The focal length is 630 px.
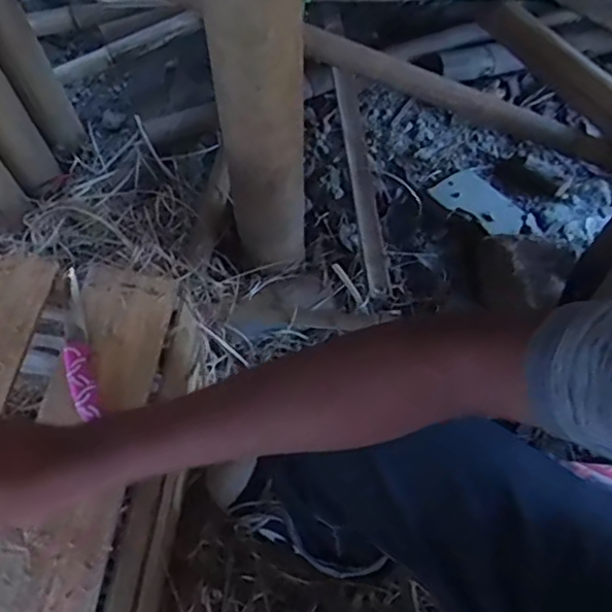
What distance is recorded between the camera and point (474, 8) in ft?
3.370

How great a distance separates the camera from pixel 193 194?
42.09 inches

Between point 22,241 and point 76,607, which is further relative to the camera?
point 22,241

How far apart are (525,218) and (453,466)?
729 millimetres

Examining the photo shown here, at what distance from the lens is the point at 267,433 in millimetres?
411

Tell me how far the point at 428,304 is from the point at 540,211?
10.61 inches

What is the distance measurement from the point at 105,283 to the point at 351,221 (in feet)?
1.830

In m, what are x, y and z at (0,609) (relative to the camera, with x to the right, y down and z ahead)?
(-0.233, 0.232, 0.481)

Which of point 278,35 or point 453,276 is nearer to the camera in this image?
point 278,35

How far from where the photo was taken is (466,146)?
1156mm

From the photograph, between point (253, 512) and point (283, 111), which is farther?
point (253, 512)

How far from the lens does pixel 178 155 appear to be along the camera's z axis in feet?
3.614

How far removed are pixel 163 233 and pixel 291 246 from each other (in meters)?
0.228

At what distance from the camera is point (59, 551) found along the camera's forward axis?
0.502m

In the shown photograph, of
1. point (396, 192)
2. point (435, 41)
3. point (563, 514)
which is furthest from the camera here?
point (435, 41)

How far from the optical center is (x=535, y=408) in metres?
0.335

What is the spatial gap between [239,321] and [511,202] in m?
0.530

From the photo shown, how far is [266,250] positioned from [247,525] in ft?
1.243

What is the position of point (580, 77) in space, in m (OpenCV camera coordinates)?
(0.399, -0.332, 0.915)

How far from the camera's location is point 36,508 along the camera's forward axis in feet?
1.304

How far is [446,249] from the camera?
1040 mm

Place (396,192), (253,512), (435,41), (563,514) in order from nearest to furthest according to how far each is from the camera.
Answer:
(563,514) < (253,512) < (396,192) < (435,41)

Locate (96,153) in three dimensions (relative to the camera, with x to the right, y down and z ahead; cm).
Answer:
(-38.2, -27.8, 114.5)
